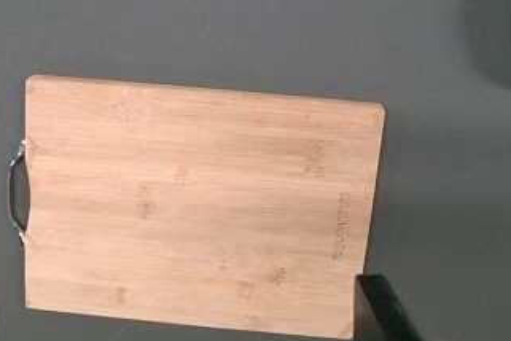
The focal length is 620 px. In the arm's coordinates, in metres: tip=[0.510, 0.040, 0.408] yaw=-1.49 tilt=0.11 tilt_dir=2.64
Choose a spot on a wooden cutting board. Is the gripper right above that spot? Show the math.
Wooden cutting board: pixel (202, 204)
Where the gripper would land: (231, 69)
Gap right in the image ≈ -0.030 m
Gap up in the image ≈ -0.129 m
Image right, in the arm's axes = (cos(yaw), sin(yaw)) = (cos(-1.49), sin(-1.49)) = (0.081, -0.997)
Image up, in the arm's axes = (-sin(yaw), cos(yaw)) = (0.997, 0.081)
Move = gap right × image right + gap up × image up = -0.030 × (0.081, -0.997) + (-0.129) × (0.997, 0.081) = (-0.131, 0.019) m
New position = tip + move = (0.510, 0.040) + (-0.131, 0.019) = (0.379, 0.059) m
Length of the move = √((-0.131)² + 0.019²) = 0.132 m
Lined up (within 0.02 m)? 0.132 ≥ 0.02, so no
